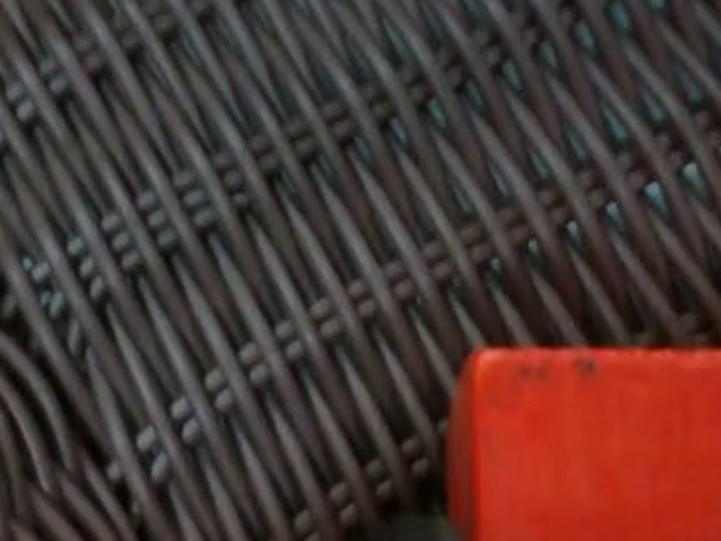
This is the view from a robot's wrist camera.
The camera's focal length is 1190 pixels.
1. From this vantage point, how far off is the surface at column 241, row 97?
160 millimeters
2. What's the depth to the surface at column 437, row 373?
155 millimeters
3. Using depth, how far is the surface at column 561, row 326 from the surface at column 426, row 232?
21 millimeters
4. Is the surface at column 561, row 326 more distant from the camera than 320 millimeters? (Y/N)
N
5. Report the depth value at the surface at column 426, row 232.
160 millimeters
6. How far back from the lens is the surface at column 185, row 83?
160 millimeters
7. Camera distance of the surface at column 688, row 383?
111 millimeters
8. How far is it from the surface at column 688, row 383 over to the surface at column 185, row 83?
81 millimeters
